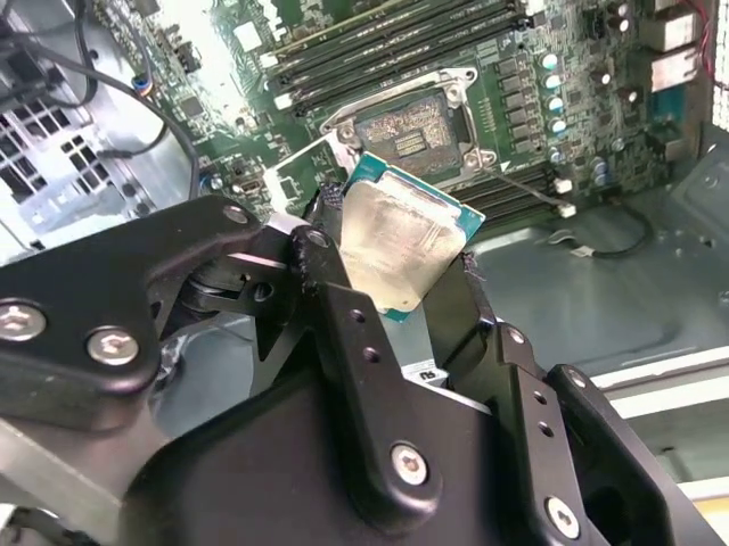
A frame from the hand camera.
Query: what is distance of the spot at x=353, y=370 to the camera
Result: 7.3 centimetres
Query: How far is the spot at x=473, y=421 from me, looking through this camera?
Result: 8.7 centimetres
Query: What's the depth of the spot at x=418, y=109 in this frame?
Result: 28.1 centimetres
Query: Distance of the spot at x=556, y=311 from the lens?
Result: 26.5 centimetres
Query: Find the depth of the spot at x=124, y=357.
Result: 6.0 centimetres
Query: I need to know if the spot at x=563, y=94 is closer than 43 centimetres to the camera. (yes/no)
Result: yes
Query: If I'm looking through this camera, how far away is the spot at x=407, y=42?
Result: 26.0 centimetres
